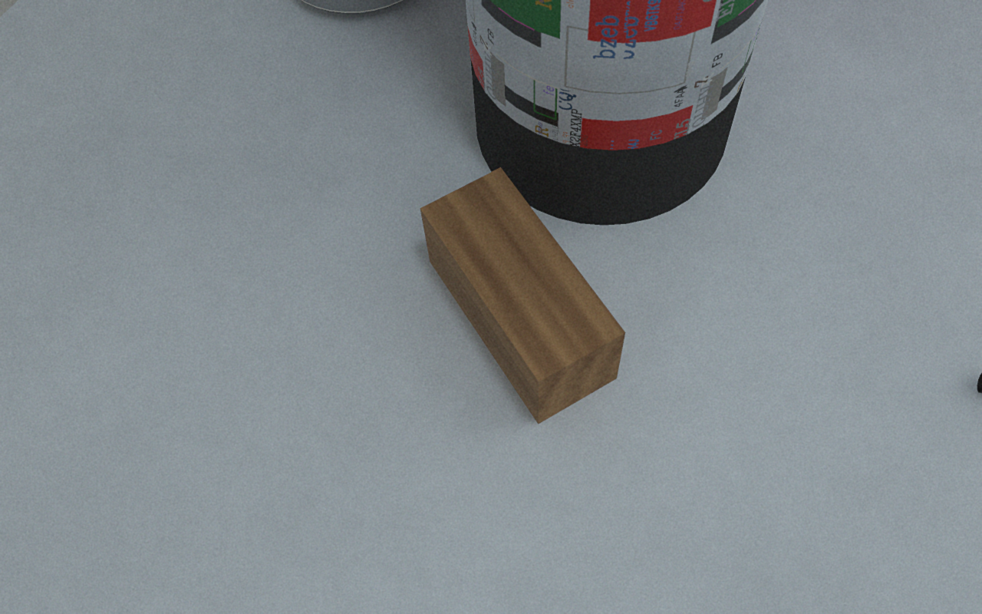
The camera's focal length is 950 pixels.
(1) From the block at (x=522, y=295), how far is the spot at (x=486, y=285)?
Solution: The block at (x=522, y=295) and the spot at (x=486, y=285) are 0.4 inches apart.
(2) From the spot at (x=831, y=222), how far is the spot at (x=548, y=215)?
Solution: The spot at (x=831, y=222) and the spot at (x=548, y=215) are 3.6 inches apart.
(3) From the spot at (x=930, y=456), how far is the spot at (x=491, y=5)?
Solution: The spot at (x=930, y=456) and the spot at (x=491, y=5) are 6.9 inches apart.
(4) From the spot at (x=487, y=96), how far is the spot at (x=685, y=598)?
Solution: The spot at (x=487, y=96) and the spot at (x=685, y=598) are 6.2 inches apart.
(5) Is distance camera to the block at (x=522, y=295) smaller than 4.3 inches?
Solution: no
(6) Let me know the depth of the spot at (x=930, y=456).
Solution: The range from the camera to the spot at (x=930, y=456) is 10.7 inches.
(7) Guess how far the spot at (x=685, y=598) is from the lens.
Solution: The spot at (x=685, y=598) is at a depth of 10.0 inches.
(8) Tell me the distance from the viewpoint to the spot at (x=831, y=222).
Solution: The picture puts the spot at (x=831, y=222) at a depth of 12.2 inches.
